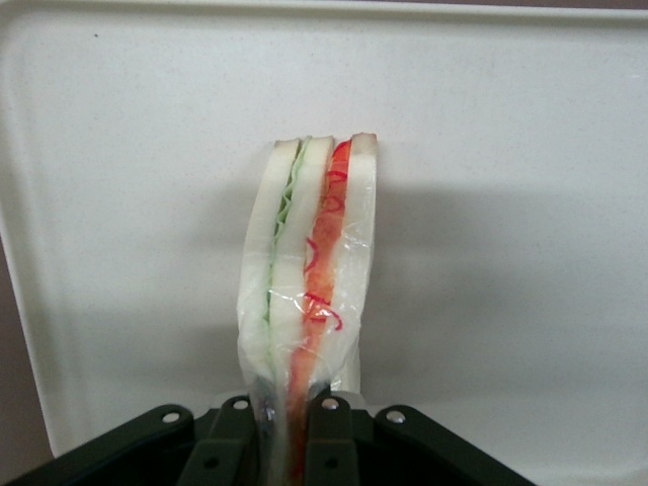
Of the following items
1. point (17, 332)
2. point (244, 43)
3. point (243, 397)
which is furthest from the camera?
point (17, 332)

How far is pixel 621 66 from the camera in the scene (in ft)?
0.59

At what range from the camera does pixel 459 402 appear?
0.23 meters

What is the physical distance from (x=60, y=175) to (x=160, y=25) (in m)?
0.09

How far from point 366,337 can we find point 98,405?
16.5 cm

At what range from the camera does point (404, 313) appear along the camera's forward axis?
215 millimetres

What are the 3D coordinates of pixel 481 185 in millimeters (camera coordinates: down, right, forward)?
(-31, 77, 194)

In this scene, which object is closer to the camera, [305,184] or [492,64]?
[305,184]

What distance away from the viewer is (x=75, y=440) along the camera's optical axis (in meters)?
0.24

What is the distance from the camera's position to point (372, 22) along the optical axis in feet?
0.57

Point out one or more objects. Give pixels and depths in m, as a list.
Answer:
- cream tray (506, 203): 0.197 m
- sandwich (309, 274): 0.136 m

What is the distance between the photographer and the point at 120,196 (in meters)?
0.20

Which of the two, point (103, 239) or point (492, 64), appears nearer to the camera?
point (492, 64)

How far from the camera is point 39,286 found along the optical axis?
0.21m

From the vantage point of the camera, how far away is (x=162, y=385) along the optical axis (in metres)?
0.23

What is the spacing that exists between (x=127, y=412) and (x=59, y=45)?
199mm

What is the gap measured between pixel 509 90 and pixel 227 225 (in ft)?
0.49

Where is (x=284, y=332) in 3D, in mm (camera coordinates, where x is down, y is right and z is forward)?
(28, -14, 129)
